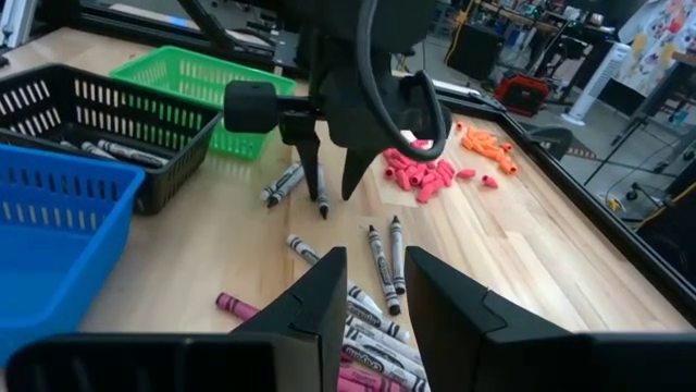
Q1. Imagine sliding the grey crayon @ (395,228) to where the silvery crayon @ (373,235) is: how far left/right, up/down and forward/back does it go, by the camera's axes? In m, please.
A1. 0.021 to the left / 0.005 down / 0.017 back

Q2. With respect to the silvery crayon @ (373,235), is the green tray @ (175,71) on the right or the left as seen in the photo?
A2. left

Q3. Answer down or up: on screen, which way is the green tray @ (175,71) from the grey crayon @ (395,228)?
A3. up

